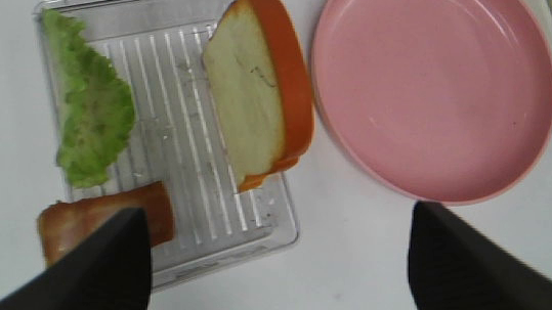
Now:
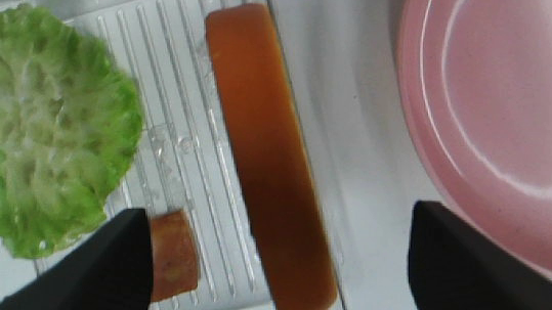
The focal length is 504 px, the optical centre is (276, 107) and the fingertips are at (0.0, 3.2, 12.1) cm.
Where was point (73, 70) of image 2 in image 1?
[88, 74]
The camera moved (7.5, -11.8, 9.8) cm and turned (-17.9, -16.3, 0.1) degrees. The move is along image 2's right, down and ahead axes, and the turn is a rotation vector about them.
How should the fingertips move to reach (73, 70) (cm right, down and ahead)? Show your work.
In image 1: (88, 74)
Lens distortion: small
With the camera's turn undone = (88, 74) rotated by (17.9, 16.3, -0.1) degrees = (233, -86)
Shift in x = 233 − 73 = 160 px
Pixels from centre = 233 − 276 = -43 px
Depth = (focal length × move right − pixels from centre × move ahead) / shift = (504 × 7.5 − (-43) × 9.8) / 160 = (3780 − (-421.4)) / 160 = 4201.4 / 160 = 26.3 cm
Right of the camera = (x − centre x) × depth / focal length = (73 − 276) × 26.3 / 504 = -10.6 cm
Down from the camera = (y − centre y) × depth / focal length = (70 − 107) × 26.3 / 504 = -1.9 cm
From the fingertips = (right, down, depth) − fingertips = (-10.6, -1.9, 26.3) − (0.0, 3.2, 12.1) = (-10.6, -5.1, 14.2) cm
Would closing now pinch that exact spot? no
